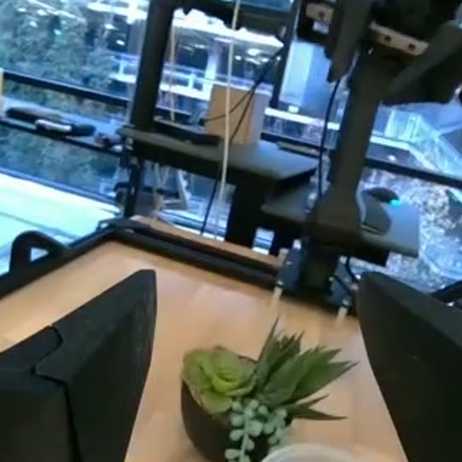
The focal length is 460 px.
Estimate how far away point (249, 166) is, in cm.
110.2
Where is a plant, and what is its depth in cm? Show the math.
Position in the image: (256, 379)
Endpoints: (209, 415), (334, 349)
Size in pixels = √((334 - 209)² + (415 - 349)²) = 141 px
Physical size ≈ 12.0 cm
Depth = focal length · physical size / size in pixels = 460 · 12.0 / 141 = 39.1 cm
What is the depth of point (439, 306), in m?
0.083
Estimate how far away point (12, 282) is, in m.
0.597
